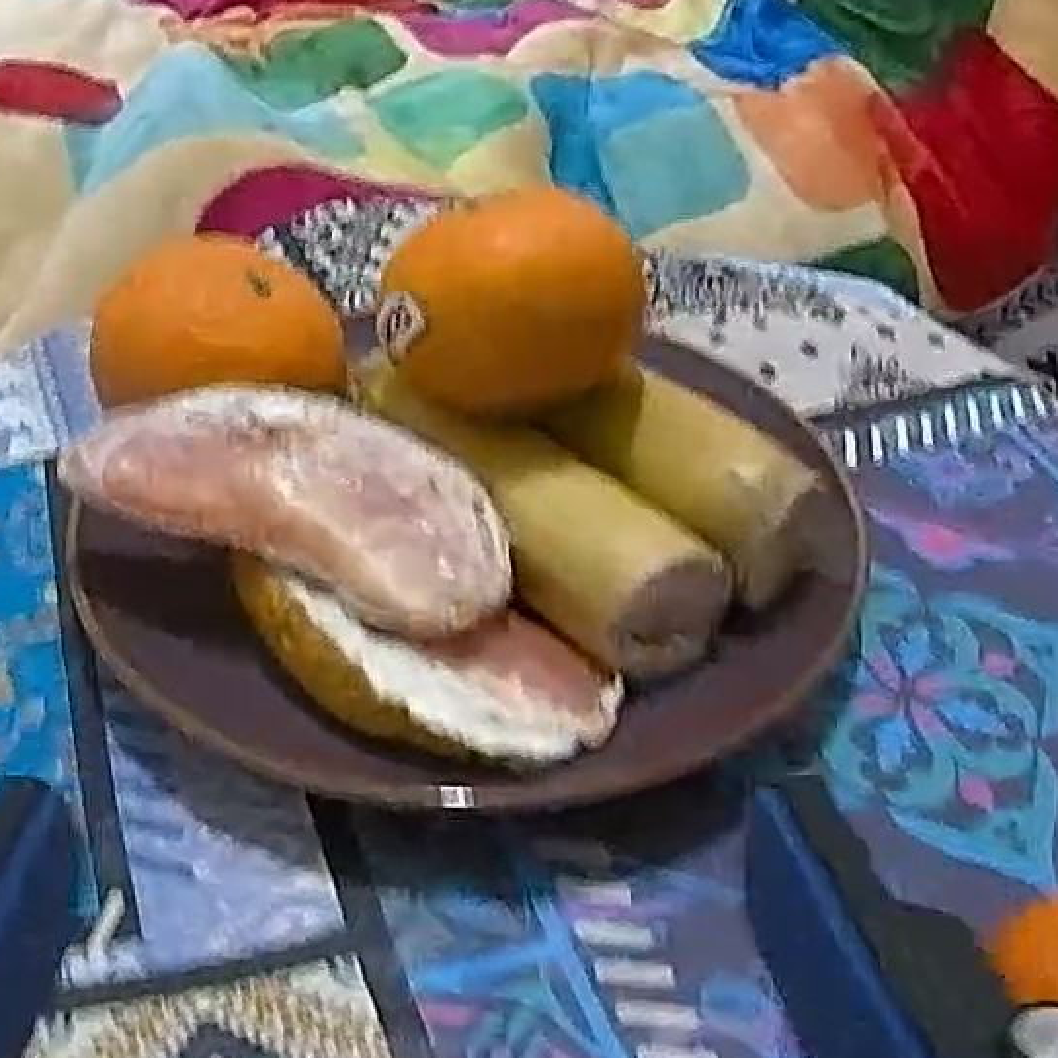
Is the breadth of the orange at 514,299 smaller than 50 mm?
No
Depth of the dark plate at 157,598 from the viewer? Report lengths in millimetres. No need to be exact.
275 mm
